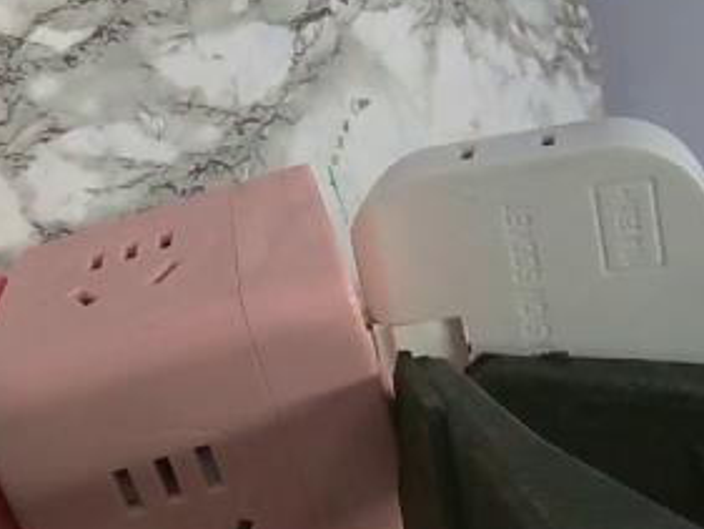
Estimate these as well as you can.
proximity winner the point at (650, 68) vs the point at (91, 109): the point at (91, 109)
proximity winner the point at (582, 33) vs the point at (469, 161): the point at (469, 161)
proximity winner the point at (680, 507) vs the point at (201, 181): the point at (680, 507)
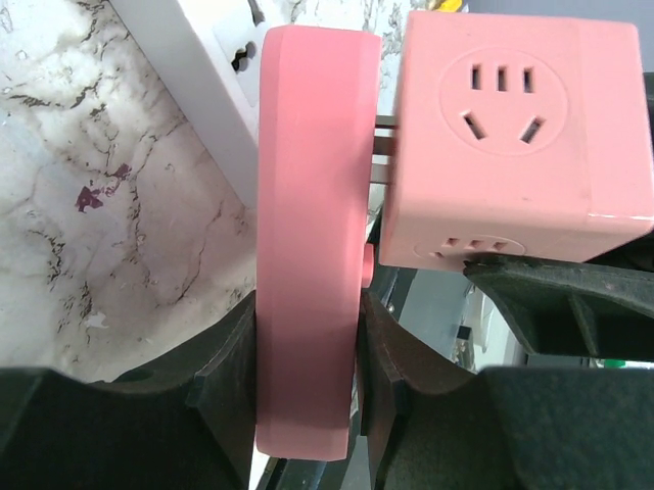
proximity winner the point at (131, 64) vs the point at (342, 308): the point at (342, 308)
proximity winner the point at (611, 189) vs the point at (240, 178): the point at (611, 189)
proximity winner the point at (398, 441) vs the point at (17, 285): the point at (398, 441)
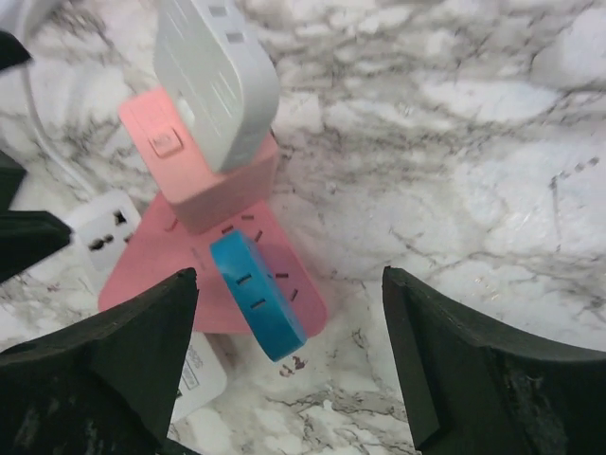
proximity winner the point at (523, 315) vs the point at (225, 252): the point at (225, 252)
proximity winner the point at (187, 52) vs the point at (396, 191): the point at (187, 52)
